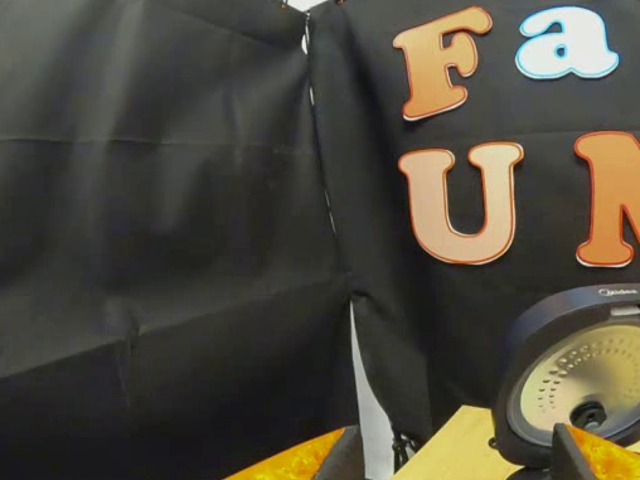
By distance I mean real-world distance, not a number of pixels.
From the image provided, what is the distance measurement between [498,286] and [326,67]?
0.888 m

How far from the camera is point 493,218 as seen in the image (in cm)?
81.7

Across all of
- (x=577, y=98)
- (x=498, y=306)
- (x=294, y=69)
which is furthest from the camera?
(x=294, y=69)

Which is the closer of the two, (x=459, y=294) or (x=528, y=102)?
(x=528, y=102)

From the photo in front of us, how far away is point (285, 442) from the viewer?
877 mm

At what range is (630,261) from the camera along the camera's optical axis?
0.596 metres

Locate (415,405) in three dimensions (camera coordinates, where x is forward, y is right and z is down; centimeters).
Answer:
(107.1, 25.6, 55.3)

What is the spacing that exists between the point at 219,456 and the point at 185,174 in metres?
0.666

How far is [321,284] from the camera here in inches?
41.30

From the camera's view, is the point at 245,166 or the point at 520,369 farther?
the point at 245,166

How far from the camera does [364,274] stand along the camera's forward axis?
109.9 centimetres

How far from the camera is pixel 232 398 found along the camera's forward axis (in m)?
0.790

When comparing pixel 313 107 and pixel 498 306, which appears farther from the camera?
pixel 313 107

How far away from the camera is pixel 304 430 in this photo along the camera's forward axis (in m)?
0.933

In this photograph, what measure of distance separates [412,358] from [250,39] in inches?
44.29

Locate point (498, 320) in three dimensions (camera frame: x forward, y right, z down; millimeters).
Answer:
(832, 400, 210)

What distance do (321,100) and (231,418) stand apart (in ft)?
3.226

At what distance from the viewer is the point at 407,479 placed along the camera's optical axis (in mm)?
567

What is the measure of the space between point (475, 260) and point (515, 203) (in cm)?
17.6

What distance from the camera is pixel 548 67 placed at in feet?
2.302

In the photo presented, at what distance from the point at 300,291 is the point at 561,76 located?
0.829 meters

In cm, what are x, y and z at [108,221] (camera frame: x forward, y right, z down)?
(68.0, -40.1, -4.6)

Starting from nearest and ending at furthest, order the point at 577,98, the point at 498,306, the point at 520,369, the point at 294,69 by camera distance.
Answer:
the point at 520,369 → the point at 577,98 → the point at 498,306 → the point at 294,69
